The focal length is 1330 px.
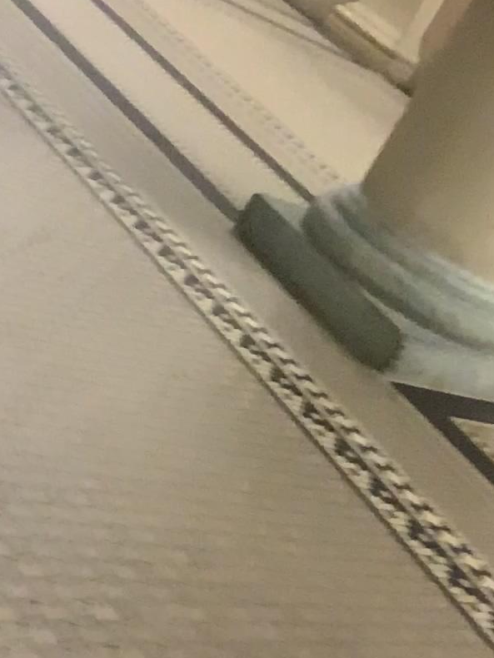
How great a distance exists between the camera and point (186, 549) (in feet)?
6.41

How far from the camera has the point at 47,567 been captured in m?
1.73

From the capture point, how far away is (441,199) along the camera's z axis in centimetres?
332

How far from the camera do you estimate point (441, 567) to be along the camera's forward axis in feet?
7.74

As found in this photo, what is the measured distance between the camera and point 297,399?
2695 mm

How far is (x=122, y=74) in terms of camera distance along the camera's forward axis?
4.29 meters

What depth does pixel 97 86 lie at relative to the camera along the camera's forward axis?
4019 millimetres

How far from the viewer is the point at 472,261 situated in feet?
11.1

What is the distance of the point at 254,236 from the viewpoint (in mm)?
3494
